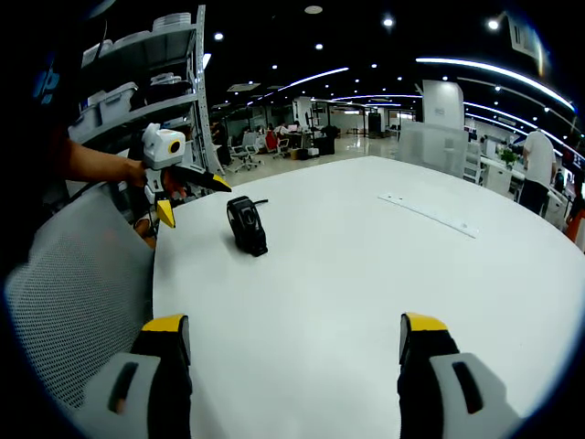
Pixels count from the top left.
Question: camera to the point at x=265, y=106 distance pls
Answer: roughly 537.6 cm

Question: In this picture, how far from the camera is the point at x=349, y=232?
Answer: roughly 36.7 cm

Question: How far does the camera sit from the tape measure located at x=248, y=224?
Answer: roughly 31.6 cm

Question: What depth does the camera see the point at x=457, y=244 at?
Answer: roughly 28.9 cm

Question: What's the distance to the point at x=284, y=105 from the camera position?
Answer: roughly 549.8 cm

Question: I'd like the distance from the camera to the point at x=301, y=390.
Answer: roughly 13.4 cm

Question: What is the distance between the camera and the point at x=313, y=144?
Answer: roughly 494.7 cm

Question: The point at x=388, y=279 is how far from the camera?
Answer: roughly 25.0 cm

